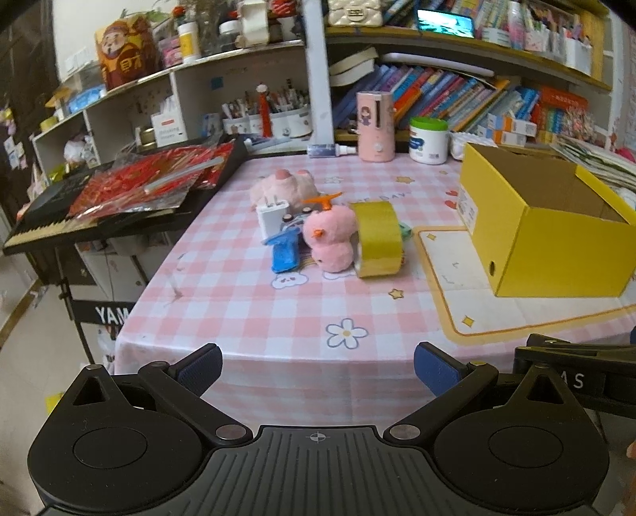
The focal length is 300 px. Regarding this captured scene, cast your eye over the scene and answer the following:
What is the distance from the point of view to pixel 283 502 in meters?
0.04

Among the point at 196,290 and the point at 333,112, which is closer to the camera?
the point at 196,290

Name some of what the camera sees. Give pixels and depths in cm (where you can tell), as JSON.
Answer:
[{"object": "blue packet", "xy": [284, 254], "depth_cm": 35.6}, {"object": "pink plush duck", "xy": [330, 238], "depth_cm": 33.0}, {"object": "pink humidifier", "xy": [376, 127], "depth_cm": 59.5}, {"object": "white charger", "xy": [272, 216], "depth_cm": 39.7}, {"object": "keyboard", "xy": [49, 231]}, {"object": "gold tape roll", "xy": [378, 238], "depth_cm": 29.3}]

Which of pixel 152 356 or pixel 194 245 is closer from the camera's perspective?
pixel 152 356

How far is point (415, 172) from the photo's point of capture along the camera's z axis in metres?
0.60

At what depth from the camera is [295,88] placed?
840 mm

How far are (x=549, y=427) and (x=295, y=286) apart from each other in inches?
12.15

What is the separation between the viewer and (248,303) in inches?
13.03

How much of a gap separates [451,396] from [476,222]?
364mm

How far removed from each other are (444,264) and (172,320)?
34.1cm

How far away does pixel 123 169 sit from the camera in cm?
62.8

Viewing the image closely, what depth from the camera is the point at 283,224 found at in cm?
38.7

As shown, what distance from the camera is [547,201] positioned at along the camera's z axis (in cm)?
41.1

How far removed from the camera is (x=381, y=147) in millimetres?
625

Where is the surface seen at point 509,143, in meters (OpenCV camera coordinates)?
(0.545, -0.375, 0.668)

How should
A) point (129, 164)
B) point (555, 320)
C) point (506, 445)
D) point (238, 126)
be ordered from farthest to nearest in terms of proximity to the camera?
point (238, 126), point (129, 164), point (555, 320), point (506, 445)

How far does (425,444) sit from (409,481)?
0.051 feet

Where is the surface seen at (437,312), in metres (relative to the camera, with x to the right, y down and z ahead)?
(0.126, 0.041, 0.297)
